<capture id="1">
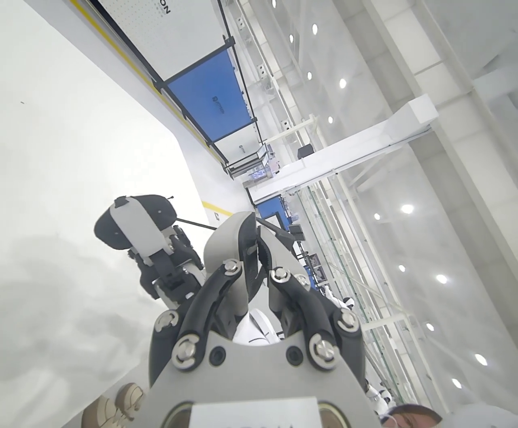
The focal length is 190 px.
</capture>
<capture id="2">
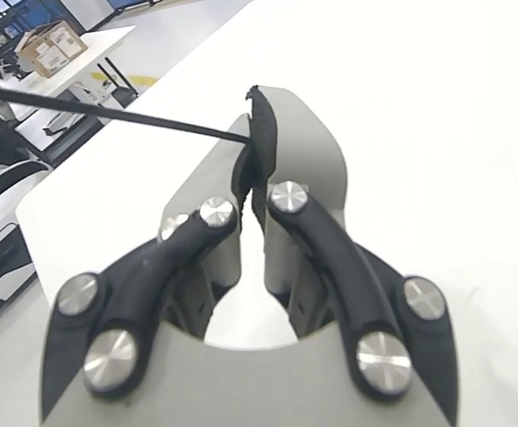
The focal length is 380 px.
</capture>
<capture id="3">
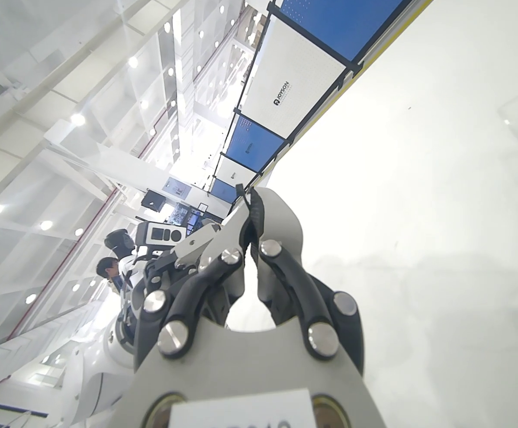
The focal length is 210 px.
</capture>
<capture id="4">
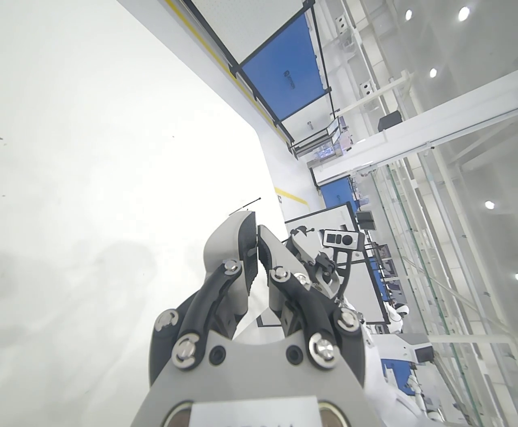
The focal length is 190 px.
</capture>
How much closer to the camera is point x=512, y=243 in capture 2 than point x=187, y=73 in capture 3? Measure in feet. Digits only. 16.7
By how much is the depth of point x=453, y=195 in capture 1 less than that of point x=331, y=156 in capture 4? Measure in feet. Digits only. 4.1
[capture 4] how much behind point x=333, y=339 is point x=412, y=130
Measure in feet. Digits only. 8.3
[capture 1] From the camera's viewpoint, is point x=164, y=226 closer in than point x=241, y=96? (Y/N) Y
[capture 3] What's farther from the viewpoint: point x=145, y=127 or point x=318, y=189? point x=145, y=127
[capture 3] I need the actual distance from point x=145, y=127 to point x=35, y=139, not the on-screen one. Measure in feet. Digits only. 7.7
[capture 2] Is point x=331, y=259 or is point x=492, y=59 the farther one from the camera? point x=492, y=59
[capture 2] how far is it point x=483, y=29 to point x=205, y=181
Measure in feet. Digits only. 1.1
